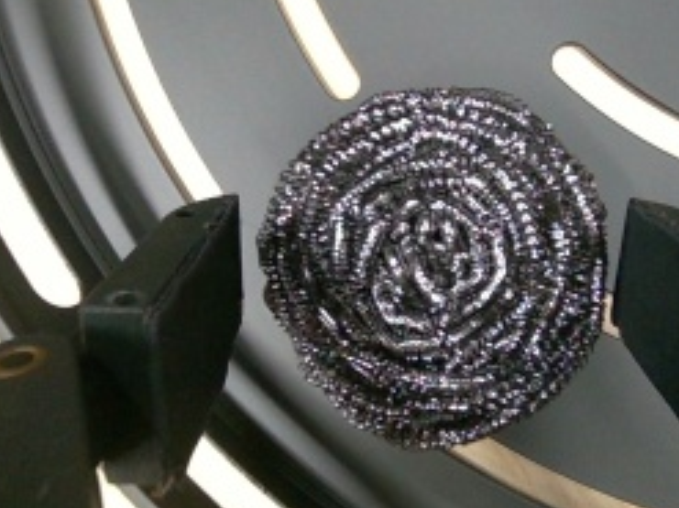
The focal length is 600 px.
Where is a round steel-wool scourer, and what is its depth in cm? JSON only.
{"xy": [432, 232], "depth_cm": 7.7}
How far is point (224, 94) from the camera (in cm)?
13.7
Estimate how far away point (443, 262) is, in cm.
7.9
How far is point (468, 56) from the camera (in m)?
0.132
